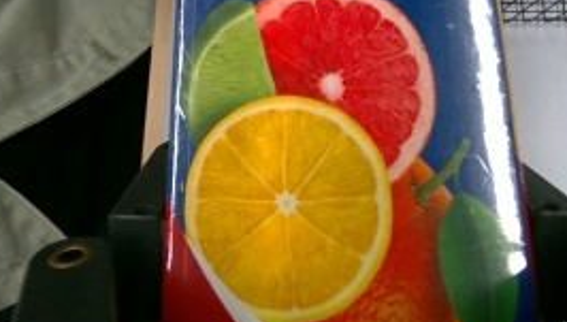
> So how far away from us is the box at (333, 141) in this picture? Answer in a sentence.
That's 6.2 centimeters.
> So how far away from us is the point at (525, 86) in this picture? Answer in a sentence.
That's 28.2 centimeters.
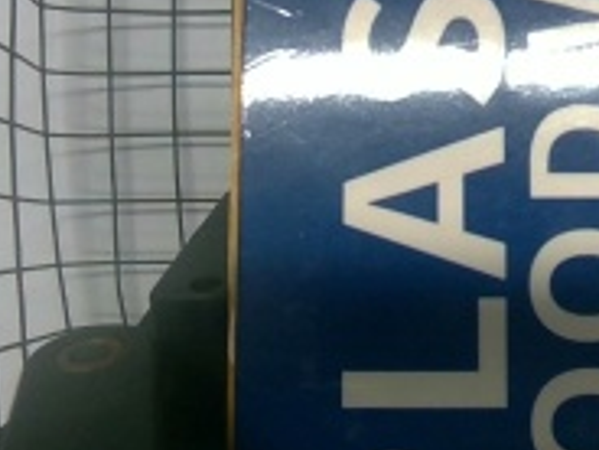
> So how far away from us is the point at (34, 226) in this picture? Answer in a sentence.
That's 16.4 centimeters.
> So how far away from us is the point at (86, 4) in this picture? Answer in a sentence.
That's 16.3 centimeters.
